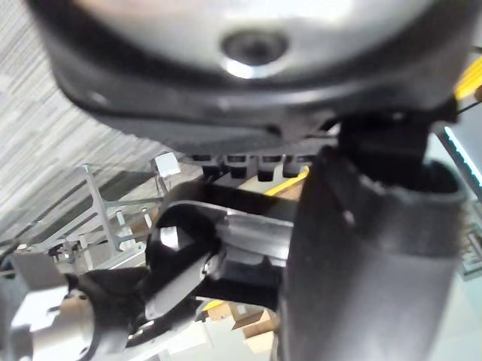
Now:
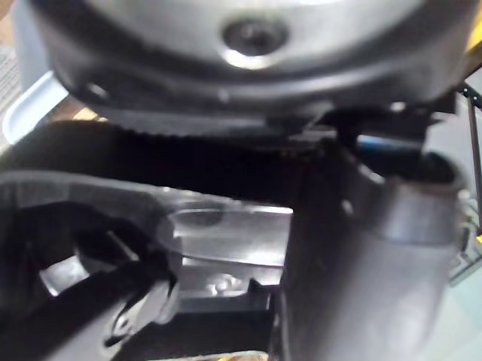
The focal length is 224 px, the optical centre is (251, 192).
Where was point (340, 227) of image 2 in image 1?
on the gripper
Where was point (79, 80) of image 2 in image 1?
on the gripper
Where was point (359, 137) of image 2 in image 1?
moved
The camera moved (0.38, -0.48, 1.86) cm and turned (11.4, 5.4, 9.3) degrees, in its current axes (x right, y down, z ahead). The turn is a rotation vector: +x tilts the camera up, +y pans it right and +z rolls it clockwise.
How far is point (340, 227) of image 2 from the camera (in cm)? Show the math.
Same point in image 1: it moves with the camera, so can't triangulate
Depth by eye ≈ 5.2 cm
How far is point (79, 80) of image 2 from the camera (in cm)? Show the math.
Same point in image 1: it moves with the camera, so can't triangulate
Depth by eye ≈ 4.6 cm
